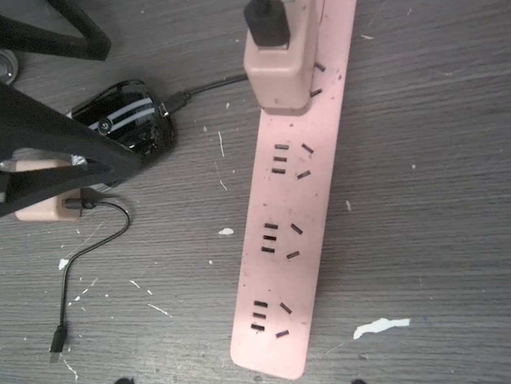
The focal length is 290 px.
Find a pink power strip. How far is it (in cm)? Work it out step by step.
Location: (295, 140)
Edge pixels: (253, 165), (331, 176)
Apparent size = √((331 − 253)² + (176 − 165)²) = 79 px
True size ≈ 4.4 cm
Distance = focal length × true size / apparent size = 290 × 4.4 / 79 = 16.2 cm
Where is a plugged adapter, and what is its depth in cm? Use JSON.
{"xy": [278, 67], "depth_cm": 12.2}
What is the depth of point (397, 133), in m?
0.175
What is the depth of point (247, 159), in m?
0.197
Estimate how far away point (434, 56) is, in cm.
17.0
